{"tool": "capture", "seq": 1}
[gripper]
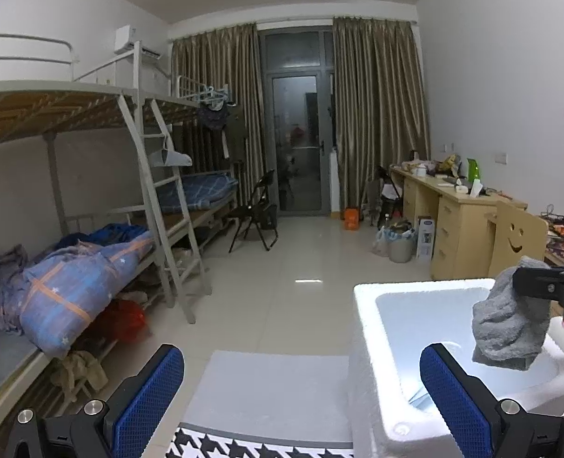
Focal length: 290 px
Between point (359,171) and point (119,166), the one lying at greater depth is point (359,171).
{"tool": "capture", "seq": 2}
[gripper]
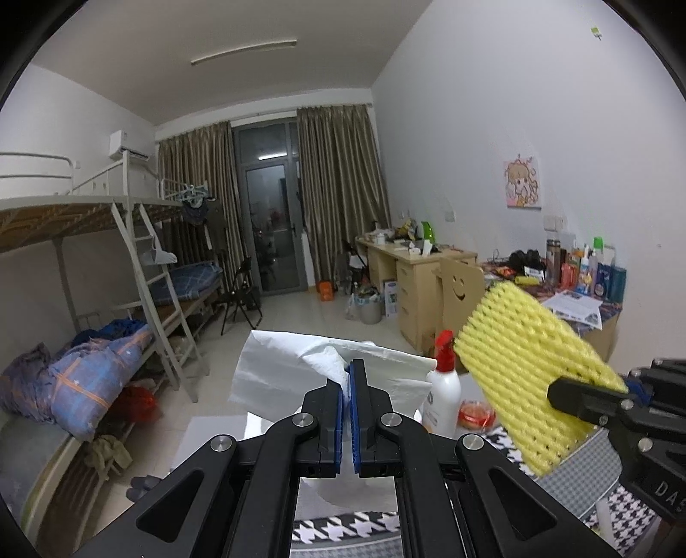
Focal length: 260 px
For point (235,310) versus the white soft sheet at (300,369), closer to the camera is the white soft sheet at (300,369).
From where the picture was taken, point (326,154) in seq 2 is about 3.32m away.
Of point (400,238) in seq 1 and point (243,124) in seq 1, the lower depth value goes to point (400,238) in seq 1.
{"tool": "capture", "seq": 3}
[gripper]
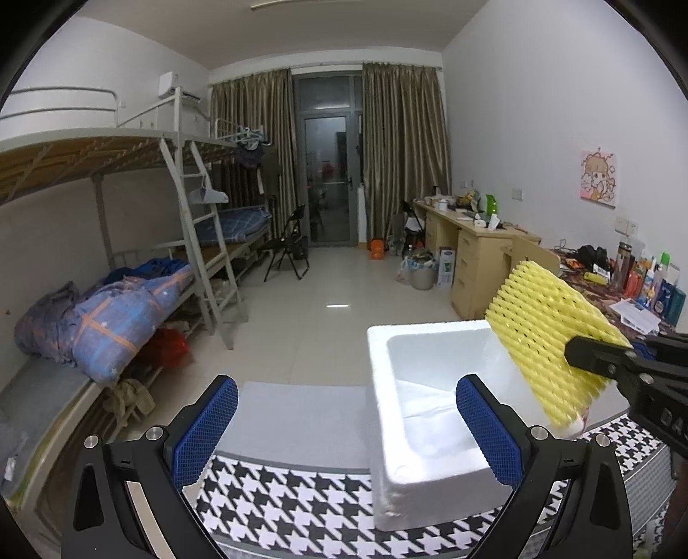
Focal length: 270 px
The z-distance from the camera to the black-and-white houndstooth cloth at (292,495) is 0.25m.
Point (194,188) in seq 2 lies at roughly 2.57m from the camera.
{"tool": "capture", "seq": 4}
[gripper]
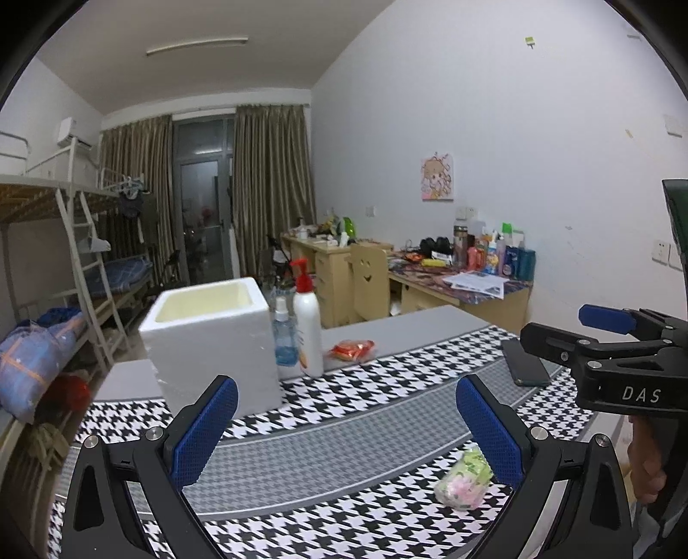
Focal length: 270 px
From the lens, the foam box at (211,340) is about 0.29m away.
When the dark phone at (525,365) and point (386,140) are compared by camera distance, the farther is point (386,140).
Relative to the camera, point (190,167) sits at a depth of 3.03m.
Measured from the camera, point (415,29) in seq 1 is 2.85m away.
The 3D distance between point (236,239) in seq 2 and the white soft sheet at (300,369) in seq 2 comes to 3.73m.
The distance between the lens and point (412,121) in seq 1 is 3.20m.
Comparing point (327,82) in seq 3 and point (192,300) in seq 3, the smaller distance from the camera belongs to point (192,300) in seq 3.
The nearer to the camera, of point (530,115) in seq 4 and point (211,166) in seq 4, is point (530,115) in seq 4.
